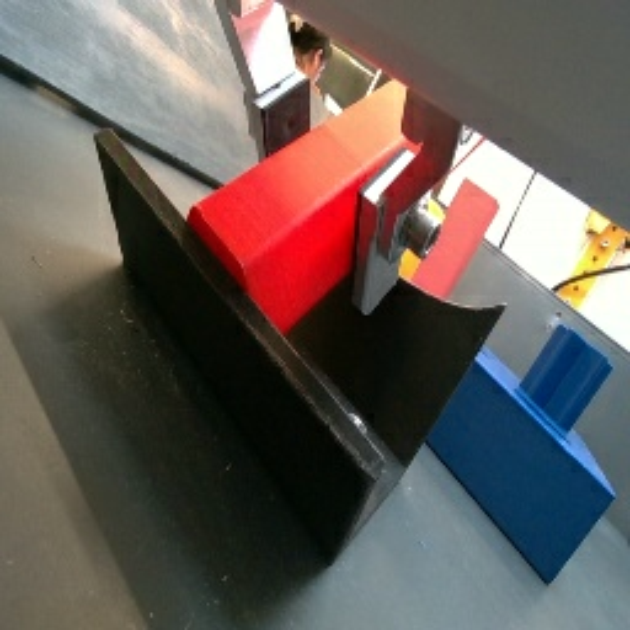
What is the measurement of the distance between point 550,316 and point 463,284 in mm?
117

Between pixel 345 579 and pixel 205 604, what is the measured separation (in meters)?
0.047

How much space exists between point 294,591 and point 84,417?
0.061 metres

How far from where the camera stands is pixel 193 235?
0.359 ft

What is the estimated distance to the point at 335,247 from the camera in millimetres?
123

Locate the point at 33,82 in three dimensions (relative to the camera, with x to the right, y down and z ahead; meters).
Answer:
(-0.173, -0.110, 0.240)

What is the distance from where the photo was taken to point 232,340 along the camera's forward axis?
0.341 ft

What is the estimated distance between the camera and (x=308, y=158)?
117mm

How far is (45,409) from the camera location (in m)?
0.087

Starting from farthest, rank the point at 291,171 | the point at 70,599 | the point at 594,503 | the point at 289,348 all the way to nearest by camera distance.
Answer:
the point at 594,503
the point at 291,171
the point at 289,348
the point at 70,599

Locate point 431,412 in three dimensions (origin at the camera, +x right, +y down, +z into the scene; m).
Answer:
(0.055, 0.032, 0.169)

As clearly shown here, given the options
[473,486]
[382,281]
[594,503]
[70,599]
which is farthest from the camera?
[473,486]

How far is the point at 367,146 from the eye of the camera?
0.121 meters

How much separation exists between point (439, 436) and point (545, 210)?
1.865m

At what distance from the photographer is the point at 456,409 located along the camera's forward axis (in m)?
0.233

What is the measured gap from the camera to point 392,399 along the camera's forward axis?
0.177 m

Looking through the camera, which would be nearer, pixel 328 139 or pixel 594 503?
pixel 328 139

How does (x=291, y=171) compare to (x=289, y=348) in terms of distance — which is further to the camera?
(x=291, y=171)

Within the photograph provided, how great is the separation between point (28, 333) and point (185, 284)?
41mm

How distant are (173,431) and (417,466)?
142 millimetres

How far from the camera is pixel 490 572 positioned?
0.172 metres

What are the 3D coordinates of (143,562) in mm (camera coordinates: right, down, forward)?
(-33, 38, 77)

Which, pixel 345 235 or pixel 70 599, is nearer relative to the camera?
pixel 70 599
